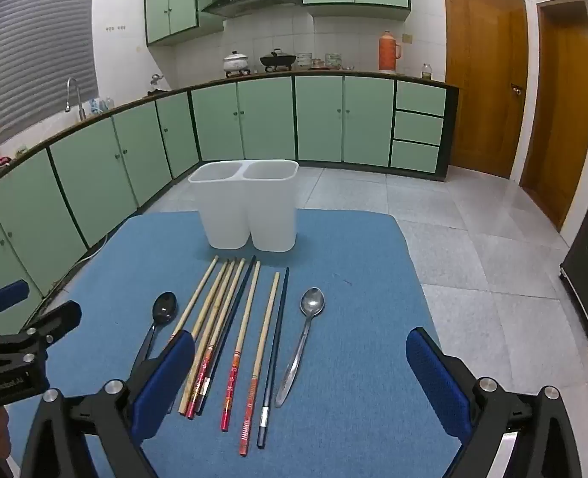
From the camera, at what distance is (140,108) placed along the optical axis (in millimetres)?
1459

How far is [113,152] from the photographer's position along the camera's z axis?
131.2cm

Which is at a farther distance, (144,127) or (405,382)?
(144,127)

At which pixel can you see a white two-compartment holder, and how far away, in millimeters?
(249,208), 361 millimeters

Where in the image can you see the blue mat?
(343, 263)

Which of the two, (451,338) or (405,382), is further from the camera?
(451,338)

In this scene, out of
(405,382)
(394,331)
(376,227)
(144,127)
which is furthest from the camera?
(144,127)

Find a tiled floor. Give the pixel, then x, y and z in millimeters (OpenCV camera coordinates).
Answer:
(471,242), at (976, 4, 1208)

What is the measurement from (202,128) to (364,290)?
7.447ft

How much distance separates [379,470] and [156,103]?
2197mm

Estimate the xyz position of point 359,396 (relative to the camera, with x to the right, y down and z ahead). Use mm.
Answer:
(62, 149, 213)

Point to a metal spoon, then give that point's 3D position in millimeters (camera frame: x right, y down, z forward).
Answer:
[305, 336], at (12, 105, 269)

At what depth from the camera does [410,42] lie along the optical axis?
5.421 ft

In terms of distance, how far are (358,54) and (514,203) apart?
184.0 cm

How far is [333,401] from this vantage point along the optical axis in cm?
21.1

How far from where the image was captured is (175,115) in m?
1.847

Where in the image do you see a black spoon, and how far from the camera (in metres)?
[159,315], 0.288 metres

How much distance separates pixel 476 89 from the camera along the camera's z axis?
1.685 m

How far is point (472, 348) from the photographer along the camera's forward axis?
72.1cm

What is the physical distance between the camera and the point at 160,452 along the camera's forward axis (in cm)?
16.2

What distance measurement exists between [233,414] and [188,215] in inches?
16.15

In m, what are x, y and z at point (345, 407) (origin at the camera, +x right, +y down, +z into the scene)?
(0.048, 0.156, 0.205)
